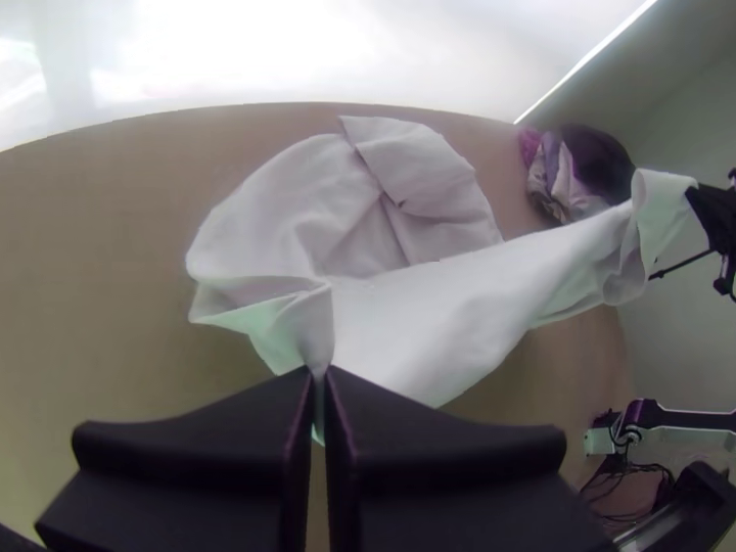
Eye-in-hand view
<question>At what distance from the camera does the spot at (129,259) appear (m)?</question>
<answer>0.292 m</answer>
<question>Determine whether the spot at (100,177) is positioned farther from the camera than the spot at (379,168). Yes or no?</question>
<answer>no</answer>
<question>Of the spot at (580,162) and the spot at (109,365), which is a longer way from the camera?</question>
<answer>the spot at (580,162)</answer>
